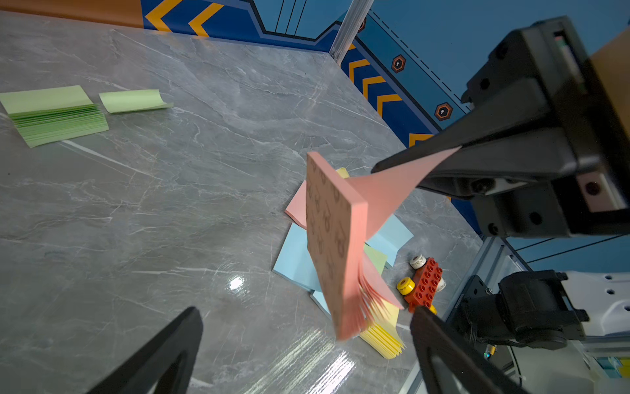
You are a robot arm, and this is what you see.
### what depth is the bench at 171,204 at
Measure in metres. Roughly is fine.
approx. 0.29 m

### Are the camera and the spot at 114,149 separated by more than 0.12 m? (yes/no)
yes

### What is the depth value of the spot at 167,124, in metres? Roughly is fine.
approx. 0.35 m

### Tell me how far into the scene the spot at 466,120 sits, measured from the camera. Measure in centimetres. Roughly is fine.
approx. 11 cm

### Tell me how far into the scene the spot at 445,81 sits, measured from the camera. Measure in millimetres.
approx. 606 mm

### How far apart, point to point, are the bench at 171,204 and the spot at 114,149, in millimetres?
approx. 104 mm

